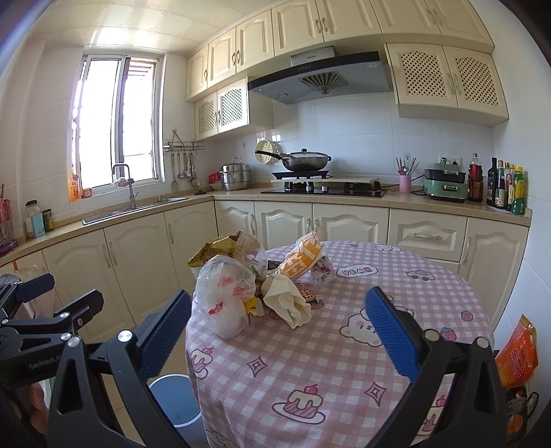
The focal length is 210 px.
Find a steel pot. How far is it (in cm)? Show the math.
Position in the image: (234, 174)
Endpoints: (220, 175), (250, 172)
Span in the image = sqrt((250 - 220)^2 + (175 - 172)^2) = 30 px
True span: about 27.2 cm
Depth = focal length * true span / span in the image = 210 * 27.2 / 30 = 190.4 cm
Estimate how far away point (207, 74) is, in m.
1.48
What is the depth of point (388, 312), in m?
0.09
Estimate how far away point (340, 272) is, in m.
0.45
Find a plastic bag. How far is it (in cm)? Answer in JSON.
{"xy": [226, 285], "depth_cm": 29.6}
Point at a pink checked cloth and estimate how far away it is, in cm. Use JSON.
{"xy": [322, 383], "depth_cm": 18.9}
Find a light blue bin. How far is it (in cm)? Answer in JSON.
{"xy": [182, 400], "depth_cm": 56.4}
